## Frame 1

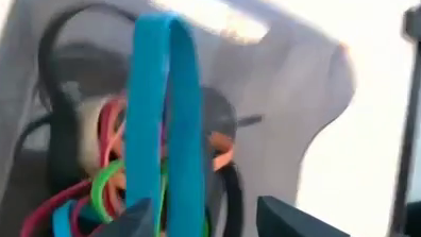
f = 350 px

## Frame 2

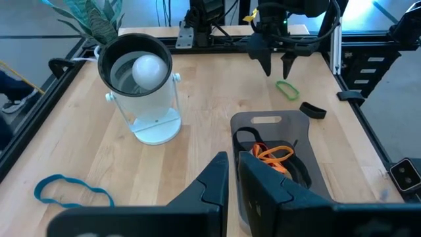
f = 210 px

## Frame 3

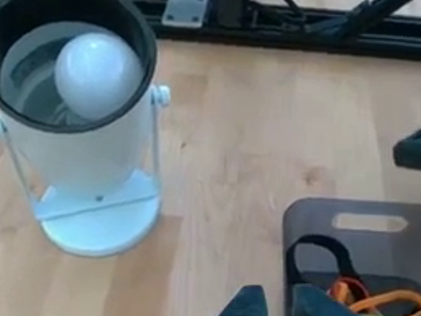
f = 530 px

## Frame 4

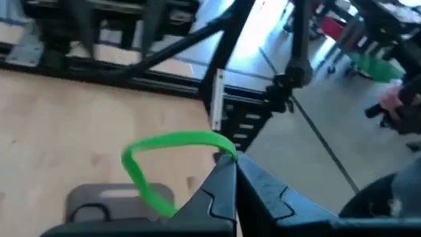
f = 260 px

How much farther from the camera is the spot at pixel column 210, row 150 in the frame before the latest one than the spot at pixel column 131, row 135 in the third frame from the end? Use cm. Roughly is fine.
8 centimetres
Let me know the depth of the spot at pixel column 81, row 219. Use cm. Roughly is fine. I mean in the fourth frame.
35 centimetres
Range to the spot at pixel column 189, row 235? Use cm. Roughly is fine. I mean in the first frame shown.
15 centimetres
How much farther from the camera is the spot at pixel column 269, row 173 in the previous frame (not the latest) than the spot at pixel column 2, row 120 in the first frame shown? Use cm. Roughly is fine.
36 centimetres
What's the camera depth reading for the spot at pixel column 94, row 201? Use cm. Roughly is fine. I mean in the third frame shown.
46 centimetres
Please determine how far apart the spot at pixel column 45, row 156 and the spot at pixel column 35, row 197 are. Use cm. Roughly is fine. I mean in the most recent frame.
8 centimetres
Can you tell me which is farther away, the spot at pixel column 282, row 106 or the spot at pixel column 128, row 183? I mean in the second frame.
the spot at pixel column 282, row 106
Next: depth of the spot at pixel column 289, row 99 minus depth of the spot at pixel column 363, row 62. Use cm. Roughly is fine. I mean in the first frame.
-11 centimetres
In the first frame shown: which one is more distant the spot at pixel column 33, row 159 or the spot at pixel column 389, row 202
the spot at pixel column 389, row 202
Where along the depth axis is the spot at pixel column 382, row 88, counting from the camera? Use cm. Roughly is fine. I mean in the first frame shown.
30 centimetres
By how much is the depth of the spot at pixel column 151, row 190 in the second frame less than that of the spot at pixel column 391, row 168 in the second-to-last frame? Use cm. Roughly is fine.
15 centimetres
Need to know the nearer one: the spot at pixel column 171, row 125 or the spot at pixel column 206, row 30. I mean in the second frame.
the spot at pixel column 171, row 125
